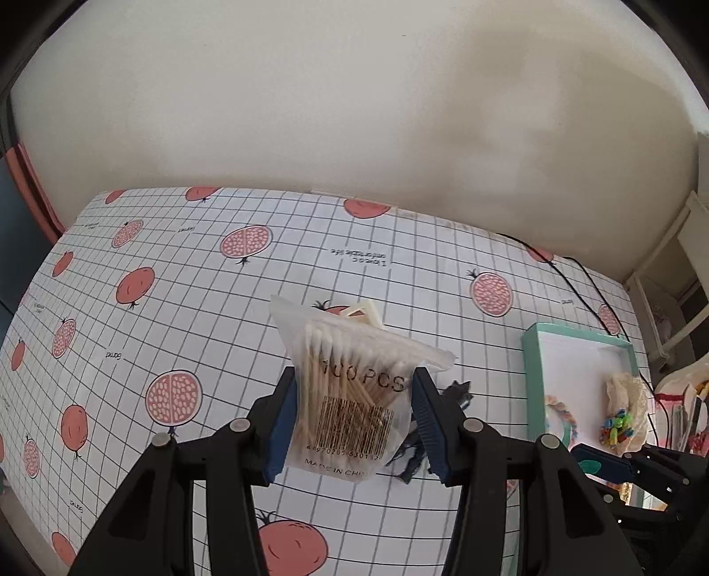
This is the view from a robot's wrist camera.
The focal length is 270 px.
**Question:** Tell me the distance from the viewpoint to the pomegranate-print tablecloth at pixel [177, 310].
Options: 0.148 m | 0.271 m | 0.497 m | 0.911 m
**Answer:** 0.271 m

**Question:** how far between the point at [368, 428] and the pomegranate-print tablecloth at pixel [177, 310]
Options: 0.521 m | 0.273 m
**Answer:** 0.273 m

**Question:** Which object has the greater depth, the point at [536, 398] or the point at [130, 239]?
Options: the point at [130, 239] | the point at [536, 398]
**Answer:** the point at [130, 239]

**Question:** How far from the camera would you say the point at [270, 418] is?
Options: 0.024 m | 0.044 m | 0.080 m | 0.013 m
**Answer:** 0.080 m

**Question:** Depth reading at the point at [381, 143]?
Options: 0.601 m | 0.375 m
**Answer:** 0.375 m

